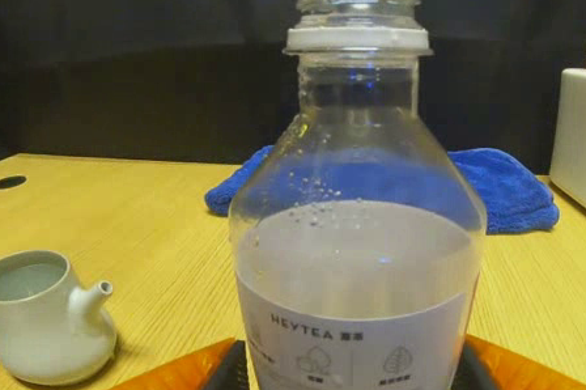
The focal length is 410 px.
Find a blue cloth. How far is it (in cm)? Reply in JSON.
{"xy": [514, 193], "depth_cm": 36.5}
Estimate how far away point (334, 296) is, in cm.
8.2
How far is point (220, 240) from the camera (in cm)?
32.9
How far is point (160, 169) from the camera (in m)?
0.509
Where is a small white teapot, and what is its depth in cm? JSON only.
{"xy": [43, 317], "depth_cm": 14.3}
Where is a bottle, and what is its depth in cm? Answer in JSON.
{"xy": [357, 219], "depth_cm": 8.3}
